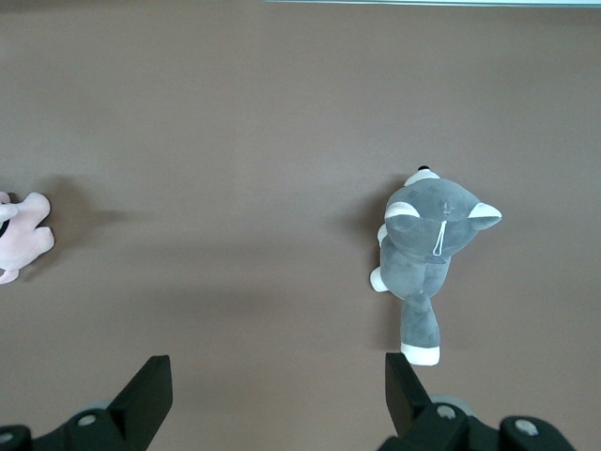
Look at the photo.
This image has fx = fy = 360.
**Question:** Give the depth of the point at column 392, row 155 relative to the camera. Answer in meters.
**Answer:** The camera is 0.584 meters from the point at column 392, row 155.

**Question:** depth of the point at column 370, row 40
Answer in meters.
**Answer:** 0.573 meters, roughly.

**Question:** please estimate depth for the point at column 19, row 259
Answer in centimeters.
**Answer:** The depth is 55.0 centimeters.

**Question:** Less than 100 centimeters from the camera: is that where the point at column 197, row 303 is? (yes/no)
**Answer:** yes

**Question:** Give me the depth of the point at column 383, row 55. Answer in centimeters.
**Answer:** Its depth is about 57.4 centimeters.

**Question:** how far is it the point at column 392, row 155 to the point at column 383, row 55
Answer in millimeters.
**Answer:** Approximately 158 millimeters.

